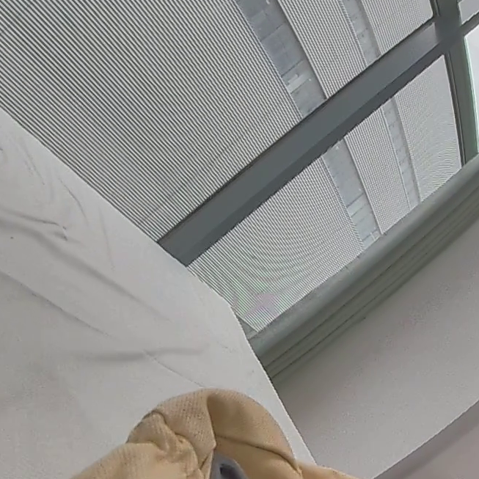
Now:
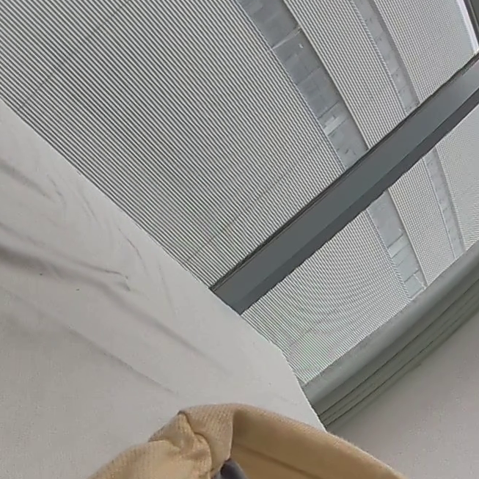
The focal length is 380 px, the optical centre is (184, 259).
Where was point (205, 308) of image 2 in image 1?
[149, 260]
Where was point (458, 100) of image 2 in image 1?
[412, 58]
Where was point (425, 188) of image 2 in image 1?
[371, 148]
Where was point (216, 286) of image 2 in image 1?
[164, 238]
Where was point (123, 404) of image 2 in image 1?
[50, 339]
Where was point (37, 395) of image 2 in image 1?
out of view
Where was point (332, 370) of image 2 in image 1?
[279, 321]
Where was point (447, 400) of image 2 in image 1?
[389, 351]
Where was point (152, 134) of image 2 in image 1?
[97, 89]
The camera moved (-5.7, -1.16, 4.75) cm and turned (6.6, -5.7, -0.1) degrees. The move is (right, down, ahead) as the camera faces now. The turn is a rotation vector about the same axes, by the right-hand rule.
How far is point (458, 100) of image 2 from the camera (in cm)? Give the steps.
Match in image 1: (412, 58)
Lens distortion: too large to triangulate
Depth ≈ 126.9 cm
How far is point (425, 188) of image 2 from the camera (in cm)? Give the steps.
Match in image 1: (371, 148)
Lens distortion: too large to triangulate
Depth ≈ 144.6 cm
